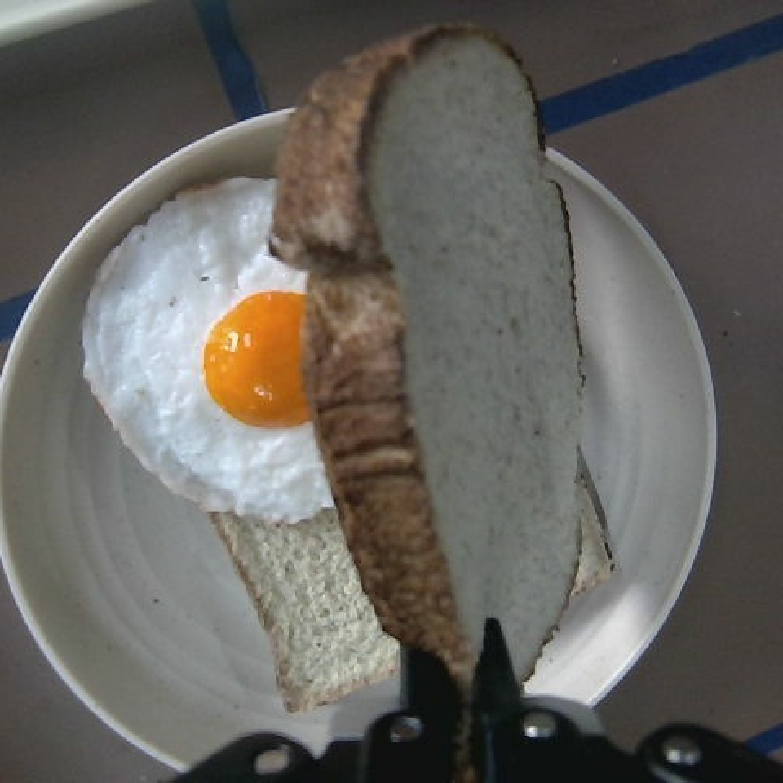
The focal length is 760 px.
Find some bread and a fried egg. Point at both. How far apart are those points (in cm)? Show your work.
Bread: at (420, 216), depth ≈ 12.2 cm
Fried egg: at (191, 322), depth ≈ 18.9 cm
Gap in the image plane ≈ 5.6 cm
Depth gap = 18.9 − 12.2 = 6.7 cm
Straight-line distance = √(gap in the image plane² + depth gap²) = √(5.6² + 6.7²) = 8.7 cm
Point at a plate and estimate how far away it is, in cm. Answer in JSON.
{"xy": [131, 596], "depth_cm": 21.8}
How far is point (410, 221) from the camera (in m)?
0.12
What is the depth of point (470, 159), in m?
0.13
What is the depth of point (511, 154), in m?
0.14
